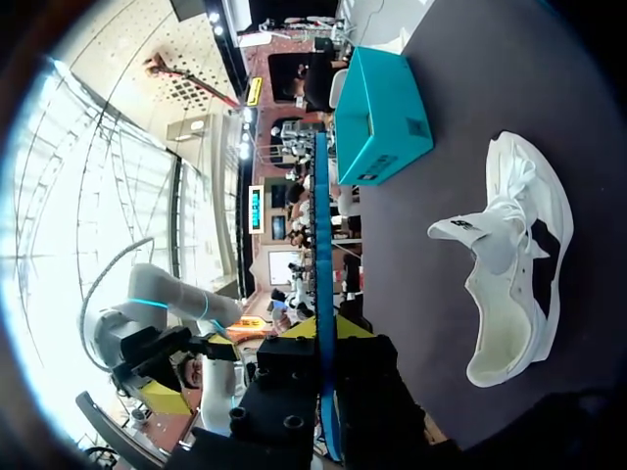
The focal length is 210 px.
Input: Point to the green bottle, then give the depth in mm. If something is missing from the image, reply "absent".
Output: absent
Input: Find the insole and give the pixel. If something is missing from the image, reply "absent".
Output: x=323, y=246
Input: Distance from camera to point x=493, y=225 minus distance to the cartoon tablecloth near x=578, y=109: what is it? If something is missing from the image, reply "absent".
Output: absent
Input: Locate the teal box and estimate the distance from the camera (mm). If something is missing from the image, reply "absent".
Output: x=377, y=112, 339 mm
